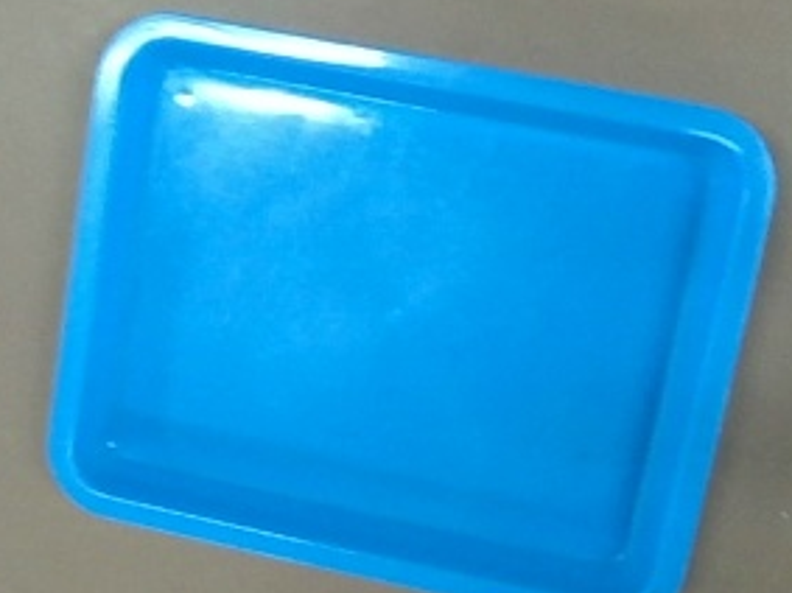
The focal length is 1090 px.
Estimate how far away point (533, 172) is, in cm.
54.7
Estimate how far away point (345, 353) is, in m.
0.571
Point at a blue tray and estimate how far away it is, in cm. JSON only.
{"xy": [404, 311], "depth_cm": 56.5}
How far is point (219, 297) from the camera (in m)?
0.575
